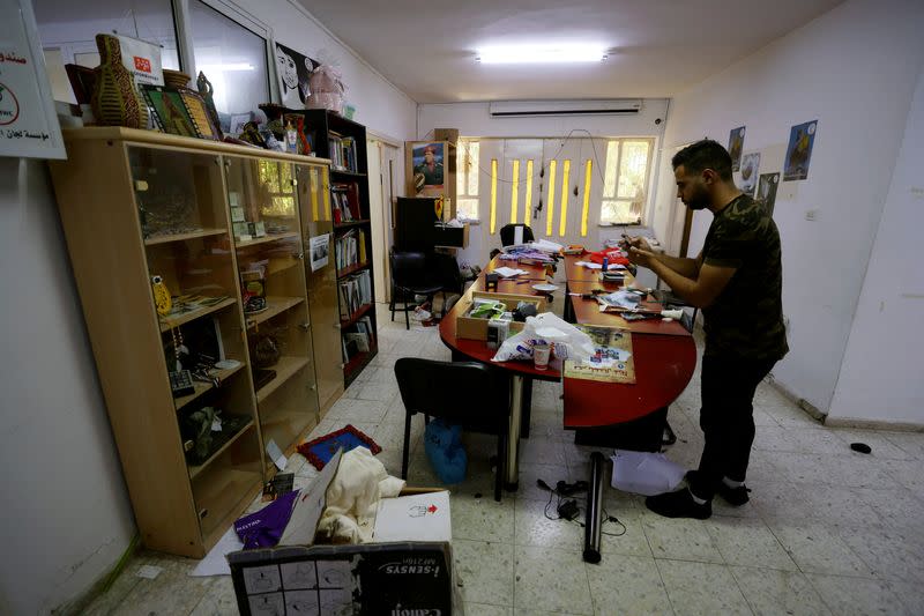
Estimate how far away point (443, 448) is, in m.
2.176
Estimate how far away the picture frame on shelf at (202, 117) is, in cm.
172.1
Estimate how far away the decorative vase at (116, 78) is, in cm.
138.4
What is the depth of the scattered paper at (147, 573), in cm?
168.2
